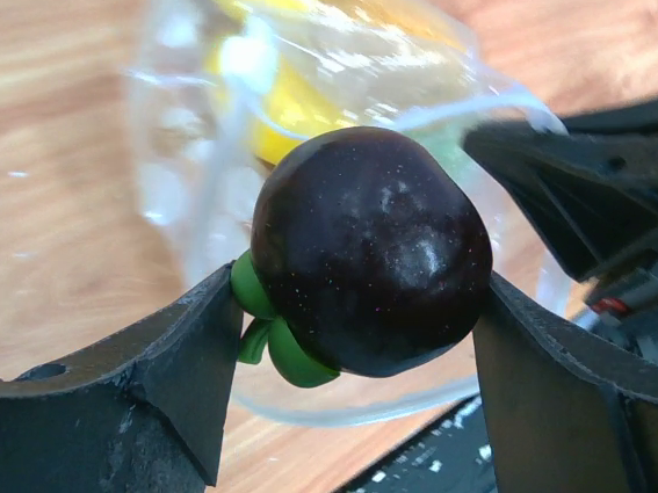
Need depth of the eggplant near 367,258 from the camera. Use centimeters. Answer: 10.8
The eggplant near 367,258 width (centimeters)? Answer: 6.2
